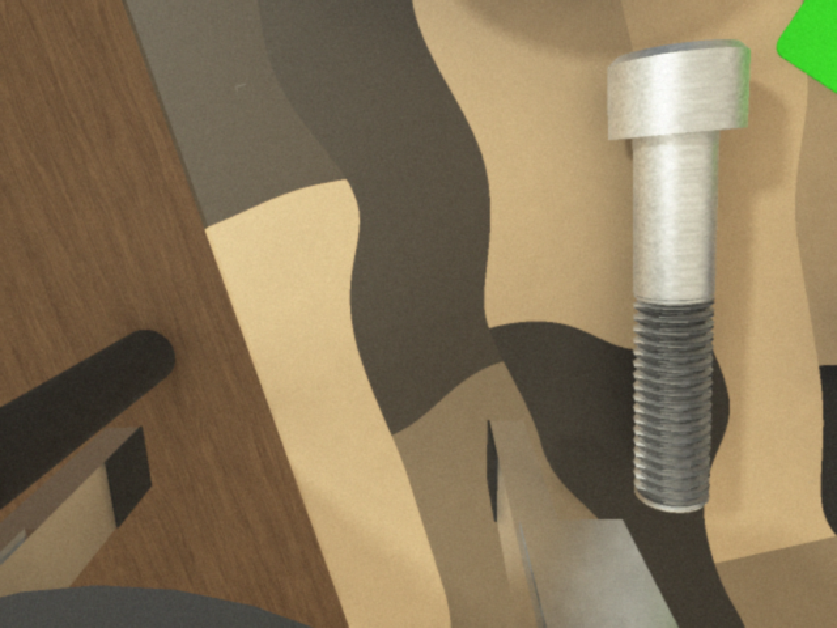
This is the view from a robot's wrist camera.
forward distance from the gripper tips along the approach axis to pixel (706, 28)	0.03 metres
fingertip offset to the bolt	right by 0.09 metres / up by 0.05 metres / forward by 0.00 metres
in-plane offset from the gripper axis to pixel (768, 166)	right by 0.12 metres / up by 0.07 metres
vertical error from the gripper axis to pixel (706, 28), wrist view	up by 0.10 metres
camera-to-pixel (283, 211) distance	0.17 metres
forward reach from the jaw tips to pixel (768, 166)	0.03 metres
